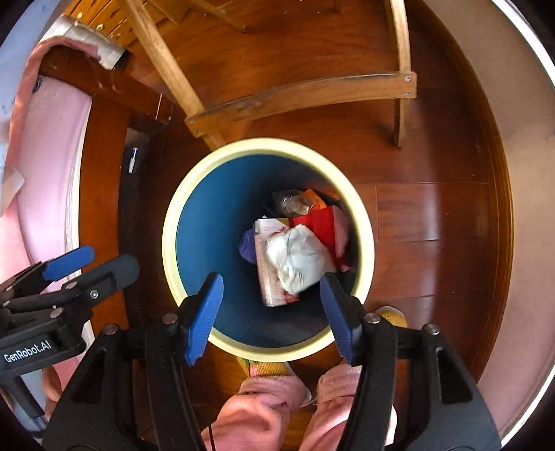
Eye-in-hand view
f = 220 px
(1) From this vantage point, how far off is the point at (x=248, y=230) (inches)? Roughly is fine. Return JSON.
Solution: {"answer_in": 15}
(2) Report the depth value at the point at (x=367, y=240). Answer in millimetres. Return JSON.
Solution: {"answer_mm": 205}
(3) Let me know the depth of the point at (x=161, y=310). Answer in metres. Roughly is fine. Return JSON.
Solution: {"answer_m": 0.61}
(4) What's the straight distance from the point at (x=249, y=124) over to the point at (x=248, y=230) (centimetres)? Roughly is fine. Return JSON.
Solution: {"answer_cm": 30}
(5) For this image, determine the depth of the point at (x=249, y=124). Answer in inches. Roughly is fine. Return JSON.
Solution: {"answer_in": 20}
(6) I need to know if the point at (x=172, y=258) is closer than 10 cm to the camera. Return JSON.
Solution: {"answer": false}
